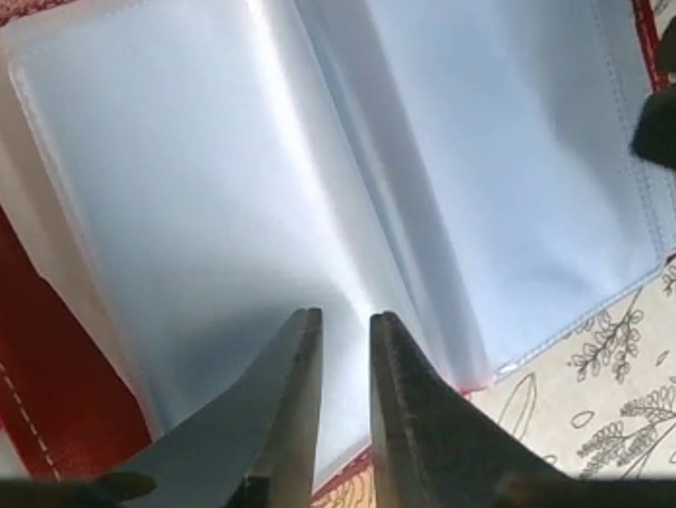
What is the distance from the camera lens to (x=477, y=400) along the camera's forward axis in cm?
18.3

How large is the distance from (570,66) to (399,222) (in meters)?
0.051

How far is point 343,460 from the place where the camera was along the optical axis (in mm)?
161

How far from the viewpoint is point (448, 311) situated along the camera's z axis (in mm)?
164

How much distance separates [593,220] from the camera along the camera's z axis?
177 mm

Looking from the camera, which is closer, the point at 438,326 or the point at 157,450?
the point at 157,450

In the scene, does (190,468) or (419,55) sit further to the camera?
(419,55)

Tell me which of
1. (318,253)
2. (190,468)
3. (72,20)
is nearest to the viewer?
(190,468)

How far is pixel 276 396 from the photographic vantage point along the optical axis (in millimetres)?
101

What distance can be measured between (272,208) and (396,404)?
55mm

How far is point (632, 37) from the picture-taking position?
0.592 ft

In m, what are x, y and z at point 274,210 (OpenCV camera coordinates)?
(-0.011, -0.008, 0.145)

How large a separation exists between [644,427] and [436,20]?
11.9cm

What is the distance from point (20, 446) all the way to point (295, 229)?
2.25 inches

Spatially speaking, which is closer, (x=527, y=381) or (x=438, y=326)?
(x=438, y=326)

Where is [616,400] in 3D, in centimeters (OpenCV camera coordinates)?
(6.8, 3.6, 20.3)

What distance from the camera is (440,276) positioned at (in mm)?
162

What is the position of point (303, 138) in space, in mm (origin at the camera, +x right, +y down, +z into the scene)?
(-6, -20, 146)

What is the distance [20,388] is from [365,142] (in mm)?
72

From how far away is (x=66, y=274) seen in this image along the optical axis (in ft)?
0.433

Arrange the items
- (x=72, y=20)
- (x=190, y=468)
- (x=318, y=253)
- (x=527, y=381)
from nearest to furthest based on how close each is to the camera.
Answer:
(x=190, y=468) < (x=72, y=20) < (x=318, y=253) < (x=527, y=381)

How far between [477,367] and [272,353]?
60 mm

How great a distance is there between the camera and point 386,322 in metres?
0.134
